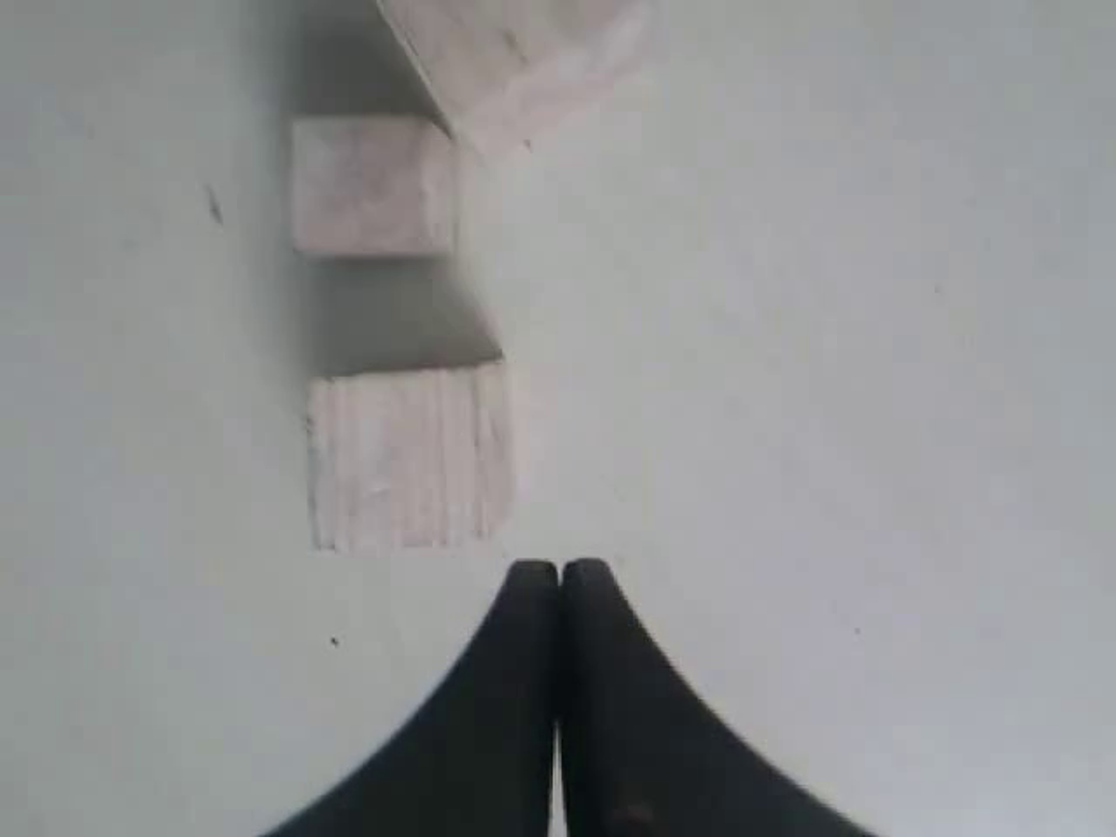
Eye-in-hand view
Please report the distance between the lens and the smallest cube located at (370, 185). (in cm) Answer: Roughly 24.1 cm.
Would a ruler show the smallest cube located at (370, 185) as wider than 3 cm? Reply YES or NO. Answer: YES.
